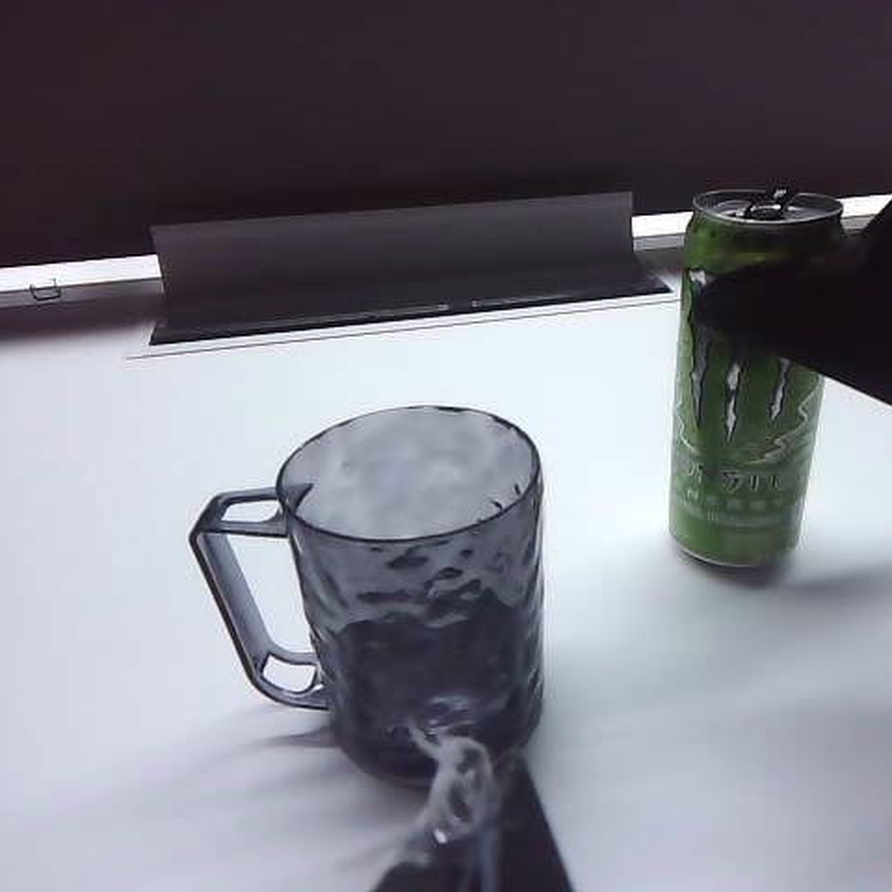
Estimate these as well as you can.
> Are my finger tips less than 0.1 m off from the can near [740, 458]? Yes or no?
No
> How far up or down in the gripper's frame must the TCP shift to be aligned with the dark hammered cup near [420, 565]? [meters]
down 0.056
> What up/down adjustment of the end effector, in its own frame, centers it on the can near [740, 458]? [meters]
down 0.081
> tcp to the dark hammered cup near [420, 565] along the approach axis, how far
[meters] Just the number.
0.115
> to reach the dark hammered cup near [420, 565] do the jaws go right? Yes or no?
No
